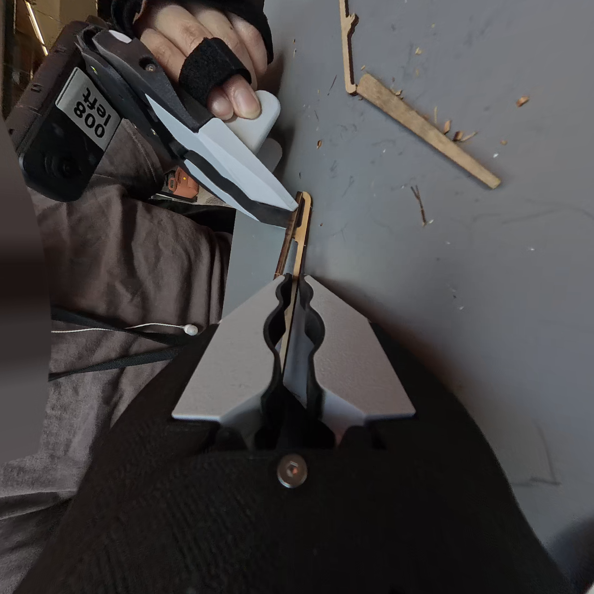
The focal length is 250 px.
What distance is the spot at [572, 370] from the camera at?

0.064 m.

Report the depth value at the spot at [66, 409].

0.231 m.

The spot at [475, 310] closer than 0.2 m to the lens?

Yes.

From where the camera stands, is the spot at [235, 393] or the spot at [177, 102] closer?

The spot at [235, 393].

Say the depth of the spot at [79, 413].

0.234 m.

The spot at [206, 186]: more than 0.1 m from the lens or not?

Yes.

how far apart the spot at [572, 370] and the spot at [66, 409]

0.341 m.

